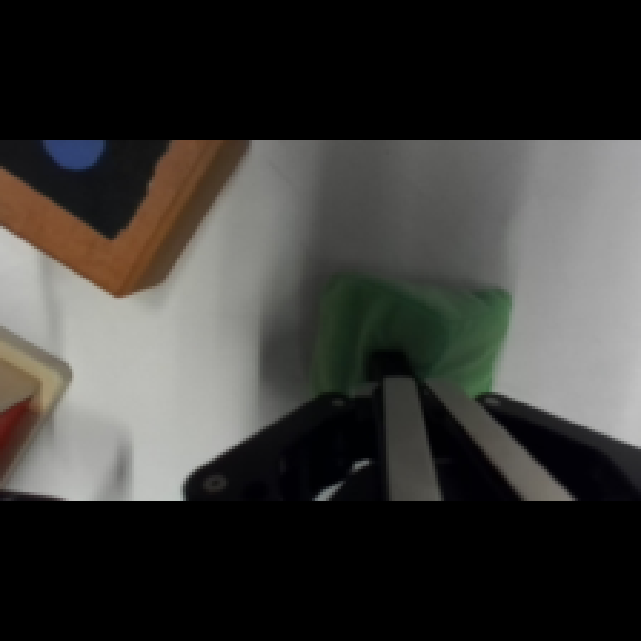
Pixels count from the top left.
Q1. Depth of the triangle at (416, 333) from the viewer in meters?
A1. 0.143

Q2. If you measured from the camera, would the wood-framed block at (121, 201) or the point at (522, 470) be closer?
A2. point at (522, 470)

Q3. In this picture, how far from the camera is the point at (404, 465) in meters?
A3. 0.079

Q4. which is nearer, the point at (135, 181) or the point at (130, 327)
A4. point at (135, 181)

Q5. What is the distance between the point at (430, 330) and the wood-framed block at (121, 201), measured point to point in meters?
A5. 0.132

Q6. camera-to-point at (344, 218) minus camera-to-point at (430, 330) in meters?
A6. 0.038

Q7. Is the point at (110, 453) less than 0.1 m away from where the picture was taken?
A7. Nope.

